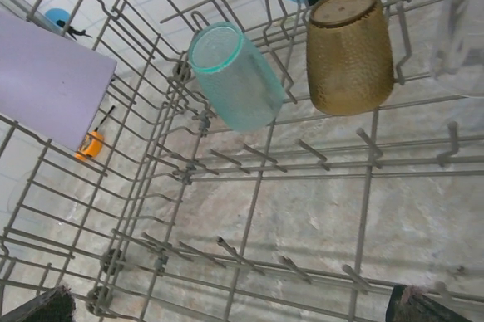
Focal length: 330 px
### Relative to the gripper, where exactly is the amber-brown dimpled tumbler at (349, 52): left/right, above/below, ahead/behind, in centimetres?
Right: 9.1 cm, up: 5.7 cm, forward: 19.1 cm.

### How far ahead, along the approach direction, is the teal translucent tumbler at (235, 75) from the gripper fingers, in centimetres?
23.7 cm.

### sideways offset the teal translucent tumbler at (235, 75) vs gripper
Answer in centimetres.
Right: 0.7 cm.

